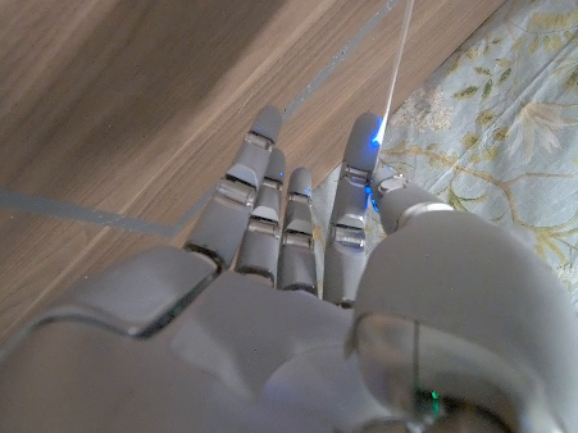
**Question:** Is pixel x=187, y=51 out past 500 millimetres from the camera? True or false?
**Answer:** False

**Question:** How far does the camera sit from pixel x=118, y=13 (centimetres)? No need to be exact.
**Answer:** 22 centimetres

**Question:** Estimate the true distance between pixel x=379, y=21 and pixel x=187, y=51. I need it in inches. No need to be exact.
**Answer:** 10 inches

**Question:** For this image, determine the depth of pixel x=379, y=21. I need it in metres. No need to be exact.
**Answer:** 0.38 metres

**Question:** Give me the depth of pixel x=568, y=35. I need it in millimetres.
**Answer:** 475 millimetres

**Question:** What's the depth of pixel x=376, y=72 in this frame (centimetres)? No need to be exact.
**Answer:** 46 centimetres

